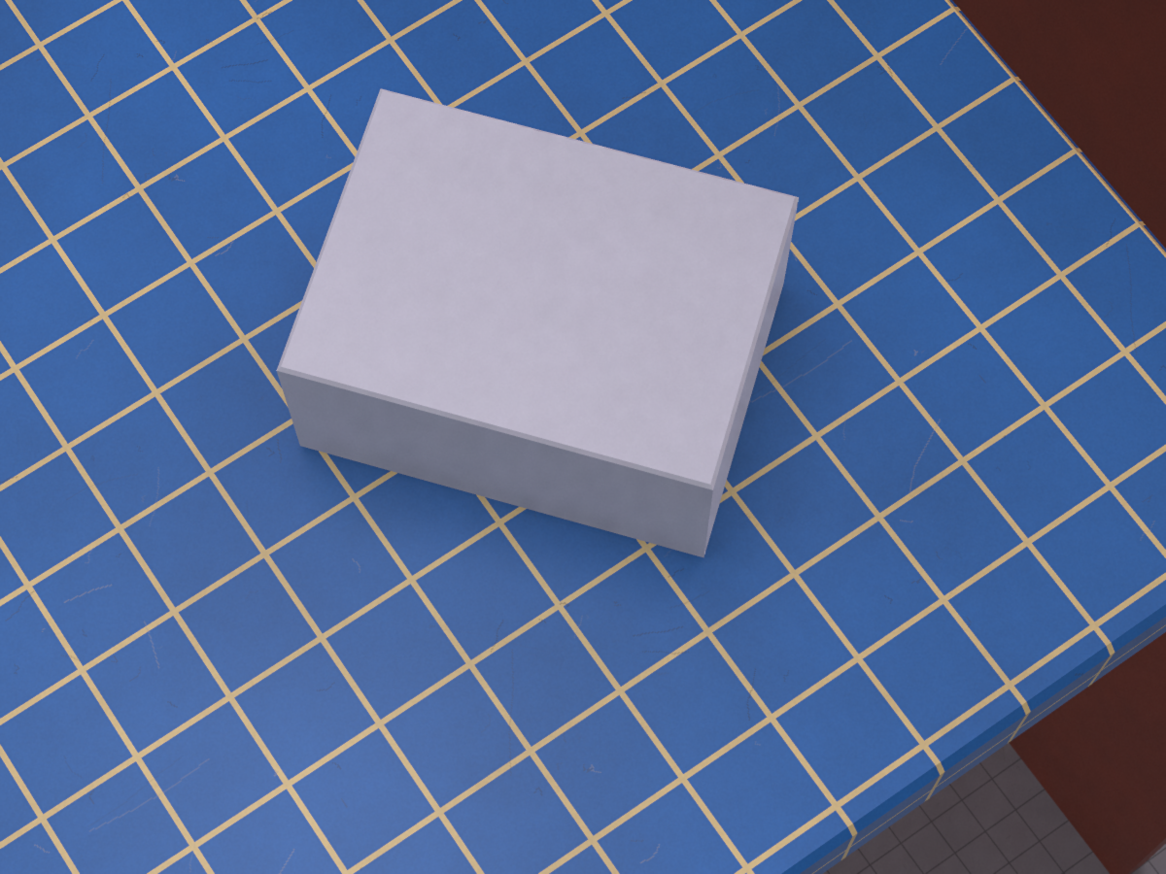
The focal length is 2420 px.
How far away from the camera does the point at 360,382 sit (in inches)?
19.70

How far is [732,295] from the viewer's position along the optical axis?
19.96 inches

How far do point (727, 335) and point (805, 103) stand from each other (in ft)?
0.310

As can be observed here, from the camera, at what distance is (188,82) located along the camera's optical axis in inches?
22.74

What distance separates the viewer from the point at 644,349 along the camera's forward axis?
0.503 m

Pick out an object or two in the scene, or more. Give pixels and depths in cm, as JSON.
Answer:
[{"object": "box", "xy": [538, 320], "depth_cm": 50.5}]

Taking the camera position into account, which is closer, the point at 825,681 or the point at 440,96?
the point at 825,681

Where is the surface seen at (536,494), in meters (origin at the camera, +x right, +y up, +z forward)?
(-0.010, -0.013, 0.527)

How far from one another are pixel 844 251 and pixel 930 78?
5.1cm

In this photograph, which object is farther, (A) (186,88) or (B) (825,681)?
(A) (186,88)

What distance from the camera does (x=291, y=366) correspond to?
50.2 centimetres

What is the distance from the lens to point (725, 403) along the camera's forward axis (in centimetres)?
49.8

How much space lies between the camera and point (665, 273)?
509 millimetres

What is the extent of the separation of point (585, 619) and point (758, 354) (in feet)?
0.226

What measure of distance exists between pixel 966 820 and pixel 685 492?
994mm

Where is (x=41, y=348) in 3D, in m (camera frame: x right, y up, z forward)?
(-0.124, 0.020, 0.553)

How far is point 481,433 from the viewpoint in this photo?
1.645 ft

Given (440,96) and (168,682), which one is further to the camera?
(440,96)
